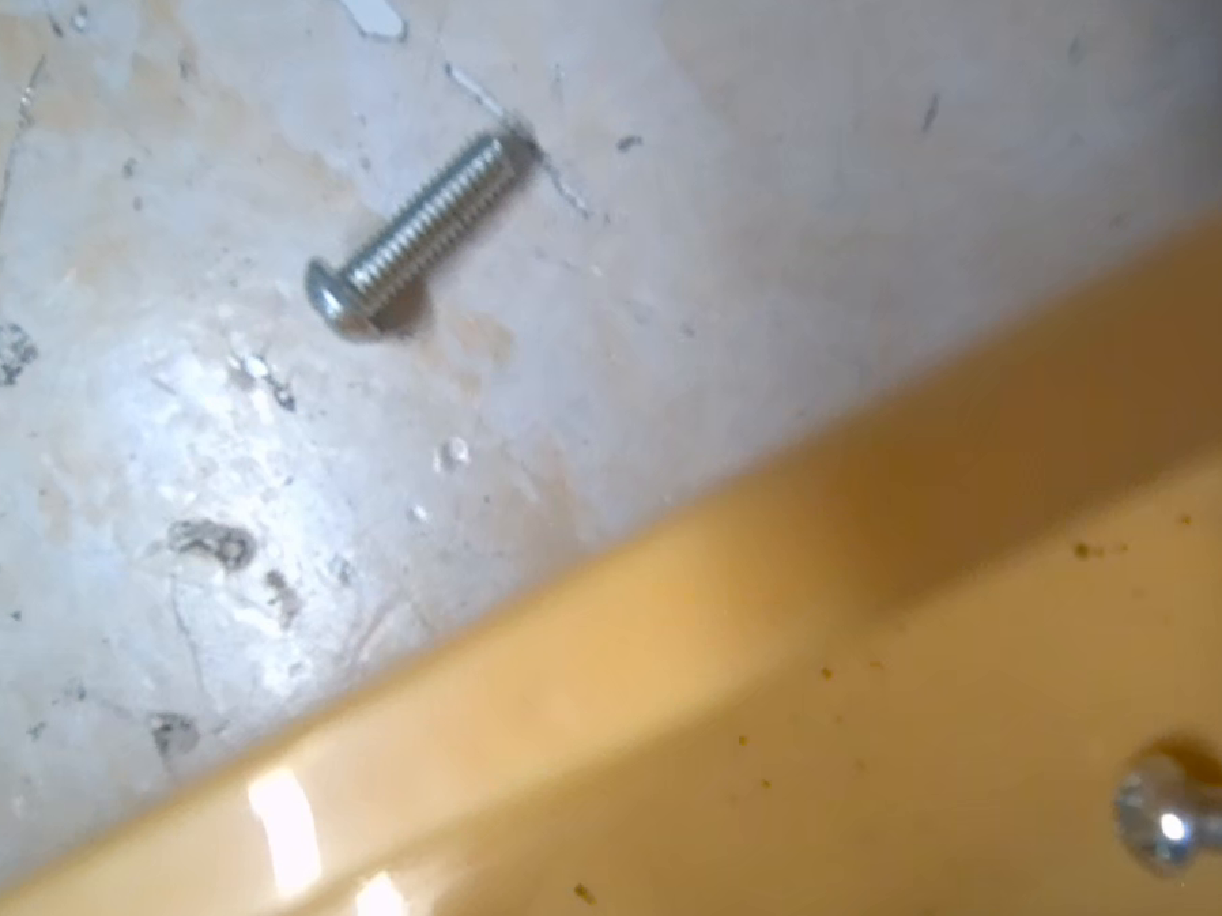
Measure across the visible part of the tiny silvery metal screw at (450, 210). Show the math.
Actual size ≈ 2.6 cm
Edge pixels: (317, 312), (535, 147)
Size in the image = √((535 − 317)² + (312 − 147)²) = 273 px
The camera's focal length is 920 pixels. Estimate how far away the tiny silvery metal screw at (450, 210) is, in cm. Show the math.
Distance = focal length × actual size / size in the image = 920 × 2.6 / 273 = 8.8 cm
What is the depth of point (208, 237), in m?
0.096
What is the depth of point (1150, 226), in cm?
8.2
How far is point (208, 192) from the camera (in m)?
0.096
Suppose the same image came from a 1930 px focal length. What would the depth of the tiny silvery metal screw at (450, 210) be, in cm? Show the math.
Distance = focal length × actual size / size in the image = 1930 × 2.6 / 273 = 18.4 cm
